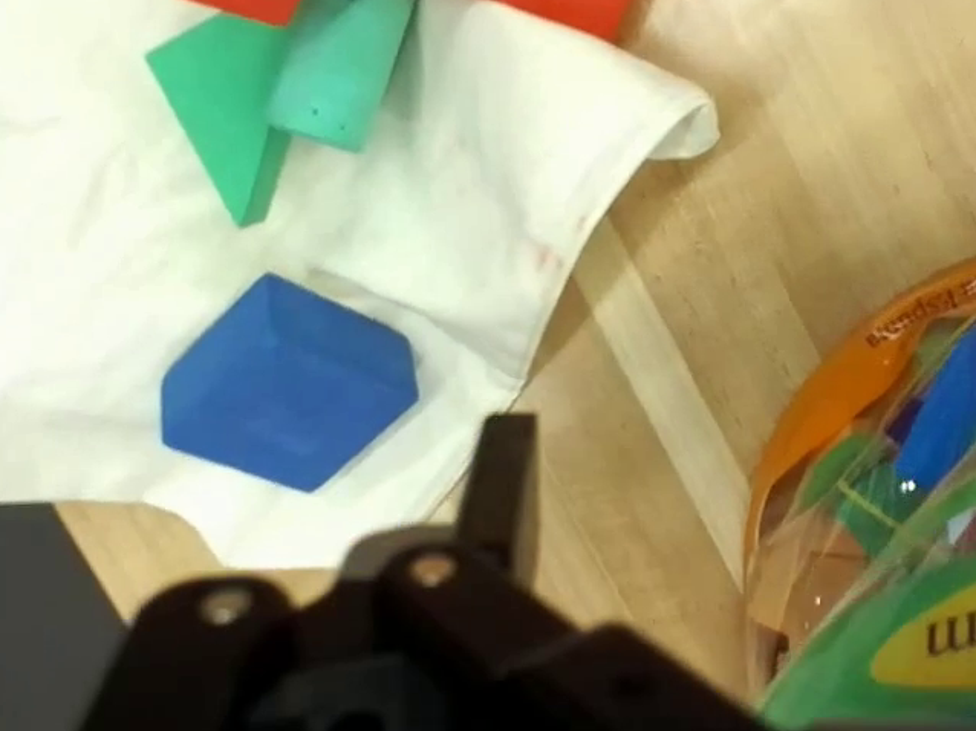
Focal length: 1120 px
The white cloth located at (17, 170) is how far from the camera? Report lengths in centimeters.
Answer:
The white cloth located at (17, 170) has a depth from the camera of 46.4 cm.
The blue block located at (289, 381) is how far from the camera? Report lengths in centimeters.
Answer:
The blue block located at (289, 381) has a depth from the camera of 44.6 cm.
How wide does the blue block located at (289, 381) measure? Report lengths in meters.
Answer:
Width-wise, the blue block located at (289, 381) comes in at 0.084 m.
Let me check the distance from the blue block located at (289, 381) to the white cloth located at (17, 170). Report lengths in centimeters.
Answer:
The segment joining the blue block located at (289, 381) and the white cloth located at (17, 170) has a length of 14.7 cm.
